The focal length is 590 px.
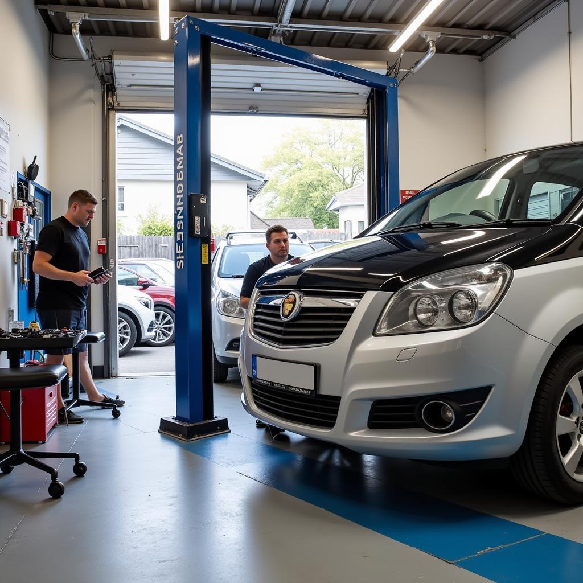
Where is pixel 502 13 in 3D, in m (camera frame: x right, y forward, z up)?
(2.30, 6.42, 3.03)

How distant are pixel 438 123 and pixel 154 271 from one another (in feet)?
19.4

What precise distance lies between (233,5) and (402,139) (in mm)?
2517

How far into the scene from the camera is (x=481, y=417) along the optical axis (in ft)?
6.80

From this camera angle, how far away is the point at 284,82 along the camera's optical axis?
6668 millimetres

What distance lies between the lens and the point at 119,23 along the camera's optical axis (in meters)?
6.24

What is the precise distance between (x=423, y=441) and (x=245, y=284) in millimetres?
2580

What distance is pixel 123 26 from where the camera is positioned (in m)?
6.32

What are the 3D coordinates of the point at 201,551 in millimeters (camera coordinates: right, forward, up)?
(-310, 2023, -894)

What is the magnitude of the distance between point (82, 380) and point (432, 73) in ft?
18.2

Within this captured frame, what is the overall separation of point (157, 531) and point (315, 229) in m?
37.7

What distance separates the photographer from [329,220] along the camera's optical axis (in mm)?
39531

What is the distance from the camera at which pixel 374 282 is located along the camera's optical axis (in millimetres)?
2248

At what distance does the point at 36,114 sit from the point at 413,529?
5143 millimetres

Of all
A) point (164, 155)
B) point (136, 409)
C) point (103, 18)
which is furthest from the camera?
point (164, 155)

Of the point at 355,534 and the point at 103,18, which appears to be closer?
the point at 355,534

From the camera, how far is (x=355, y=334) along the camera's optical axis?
2205mm

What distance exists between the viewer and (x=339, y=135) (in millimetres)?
38625

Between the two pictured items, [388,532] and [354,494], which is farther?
[354,494]

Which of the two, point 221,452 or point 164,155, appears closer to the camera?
point 221,452

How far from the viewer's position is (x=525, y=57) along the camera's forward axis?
6.68 meters

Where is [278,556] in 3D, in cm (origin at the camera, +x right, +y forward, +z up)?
(-4, 197, -89)

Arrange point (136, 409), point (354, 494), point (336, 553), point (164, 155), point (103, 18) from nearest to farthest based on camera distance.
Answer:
point (336, 553), point (354, 494), point (136, 409), point (103, 18), point (164, 155)
